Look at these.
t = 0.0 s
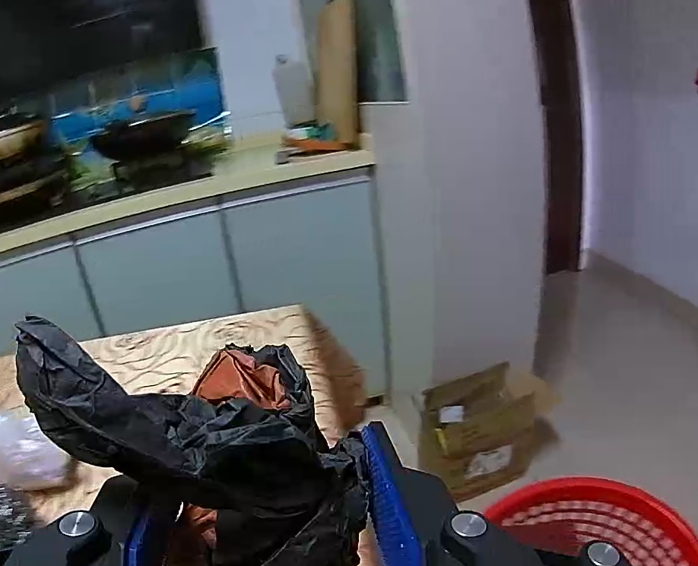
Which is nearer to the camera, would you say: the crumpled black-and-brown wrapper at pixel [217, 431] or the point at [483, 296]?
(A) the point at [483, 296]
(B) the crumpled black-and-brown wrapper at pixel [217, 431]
(B)
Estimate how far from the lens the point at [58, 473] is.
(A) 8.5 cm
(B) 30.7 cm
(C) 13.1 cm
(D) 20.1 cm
(B)
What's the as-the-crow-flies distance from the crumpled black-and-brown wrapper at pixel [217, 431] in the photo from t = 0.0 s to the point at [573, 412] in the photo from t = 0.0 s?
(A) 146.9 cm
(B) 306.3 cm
(A)
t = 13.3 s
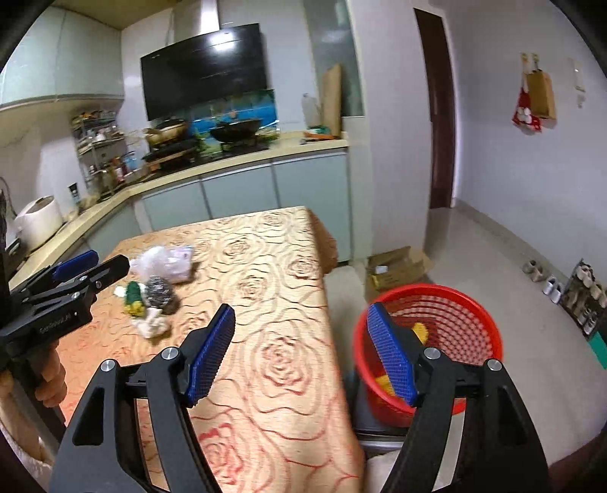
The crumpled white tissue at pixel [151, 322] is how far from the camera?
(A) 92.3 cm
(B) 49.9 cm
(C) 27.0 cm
(C)
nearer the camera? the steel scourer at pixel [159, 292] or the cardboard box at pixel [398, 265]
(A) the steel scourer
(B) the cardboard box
(A)
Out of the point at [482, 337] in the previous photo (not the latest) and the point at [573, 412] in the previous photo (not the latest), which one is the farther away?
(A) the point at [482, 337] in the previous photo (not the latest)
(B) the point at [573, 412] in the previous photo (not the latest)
(B)
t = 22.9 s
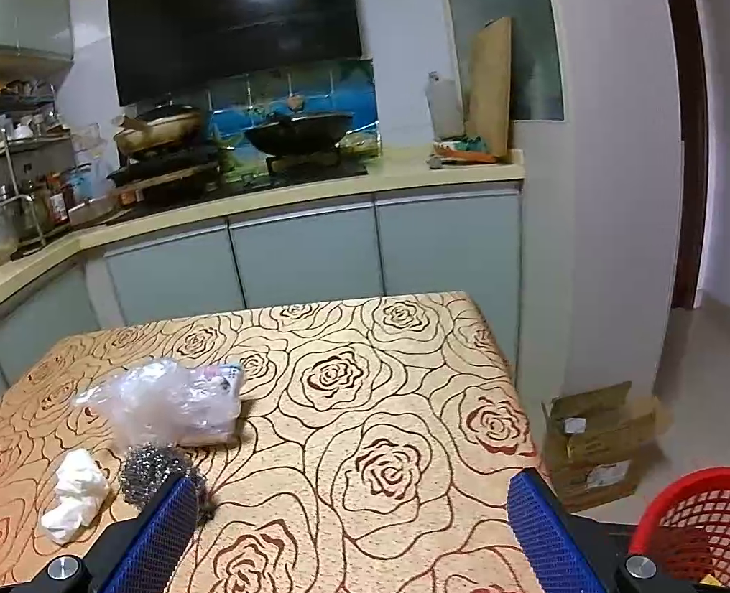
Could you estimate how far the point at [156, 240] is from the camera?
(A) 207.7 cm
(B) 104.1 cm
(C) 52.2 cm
(B)
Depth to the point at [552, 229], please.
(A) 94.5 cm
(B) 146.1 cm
(A)
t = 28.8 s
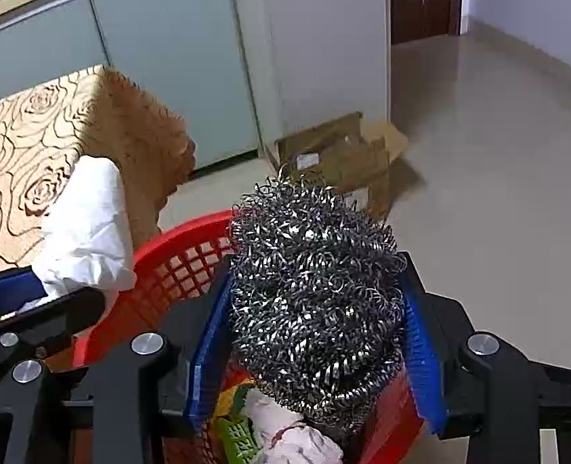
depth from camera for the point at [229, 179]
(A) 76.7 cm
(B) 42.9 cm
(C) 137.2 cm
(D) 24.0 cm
(C)
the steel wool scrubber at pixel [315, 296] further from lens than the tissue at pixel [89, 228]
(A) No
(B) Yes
(A)
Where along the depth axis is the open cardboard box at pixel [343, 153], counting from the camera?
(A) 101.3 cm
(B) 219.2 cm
(A)
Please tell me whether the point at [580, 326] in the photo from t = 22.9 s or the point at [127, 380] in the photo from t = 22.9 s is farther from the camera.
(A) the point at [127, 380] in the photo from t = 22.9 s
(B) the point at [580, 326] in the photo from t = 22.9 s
(B)
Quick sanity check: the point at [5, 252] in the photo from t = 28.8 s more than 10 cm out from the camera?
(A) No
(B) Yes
(B)
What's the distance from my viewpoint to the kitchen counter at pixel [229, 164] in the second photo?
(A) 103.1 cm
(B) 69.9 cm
(A)
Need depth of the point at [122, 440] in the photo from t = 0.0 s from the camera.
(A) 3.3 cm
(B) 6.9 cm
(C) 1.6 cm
(B)
